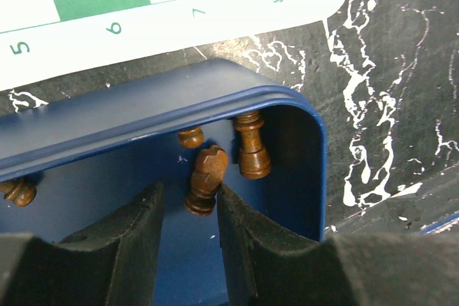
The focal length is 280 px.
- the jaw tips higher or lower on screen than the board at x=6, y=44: lower
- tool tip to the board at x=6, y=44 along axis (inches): 0.8
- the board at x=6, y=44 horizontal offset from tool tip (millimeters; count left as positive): +71
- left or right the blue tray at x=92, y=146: left
